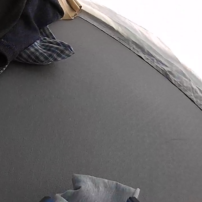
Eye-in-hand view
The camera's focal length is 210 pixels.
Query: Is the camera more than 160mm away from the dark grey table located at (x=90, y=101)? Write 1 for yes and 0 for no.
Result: 1
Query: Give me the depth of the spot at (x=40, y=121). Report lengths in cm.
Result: Roughly 27.4cm from the viewpoint.
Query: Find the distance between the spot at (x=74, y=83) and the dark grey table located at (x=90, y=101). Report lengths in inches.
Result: Estimated: 1.8in.
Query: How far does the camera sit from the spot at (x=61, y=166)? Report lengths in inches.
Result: Somewhere near 9.3in.
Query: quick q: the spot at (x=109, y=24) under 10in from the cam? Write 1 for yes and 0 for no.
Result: 0
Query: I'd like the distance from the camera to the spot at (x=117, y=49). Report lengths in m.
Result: It's 0.514m away.
